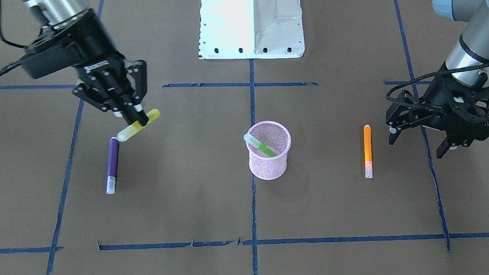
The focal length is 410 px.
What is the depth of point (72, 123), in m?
0.93
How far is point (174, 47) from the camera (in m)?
1.02
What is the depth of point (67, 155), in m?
0.89
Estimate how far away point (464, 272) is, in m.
0.82
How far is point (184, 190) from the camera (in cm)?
87.7
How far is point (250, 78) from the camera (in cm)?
100.6
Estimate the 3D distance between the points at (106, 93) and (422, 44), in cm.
80.7
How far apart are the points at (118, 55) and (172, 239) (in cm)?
36.6
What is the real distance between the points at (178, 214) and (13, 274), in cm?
32.6
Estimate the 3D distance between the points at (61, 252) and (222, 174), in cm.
35.5
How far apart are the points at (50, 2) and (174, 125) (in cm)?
41.4
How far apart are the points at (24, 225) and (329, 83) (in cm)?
74.3
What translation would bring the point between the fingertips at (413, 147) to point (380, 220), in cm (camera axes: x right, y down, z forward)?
-3.1, 13.9, 12.3
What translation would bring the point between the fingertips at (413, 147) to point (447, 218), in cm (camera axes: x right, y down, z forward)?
11.3, 13.7, 13.3
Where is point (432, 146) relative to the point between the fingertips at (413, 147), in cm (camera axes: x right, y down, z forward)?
10.9, -2.6, 20.8
